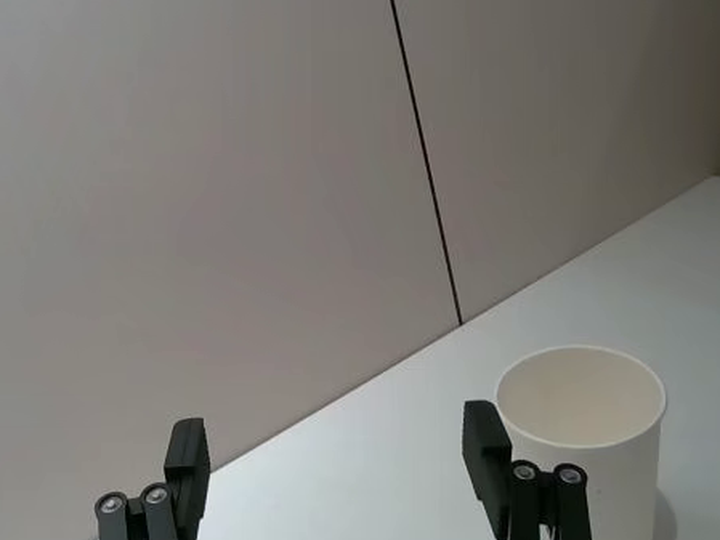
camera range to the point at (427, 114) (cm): 57.1
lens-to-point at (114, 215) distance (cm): 44.6
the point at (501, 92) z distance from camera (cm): 61.0
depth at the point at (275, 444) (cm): 54.9
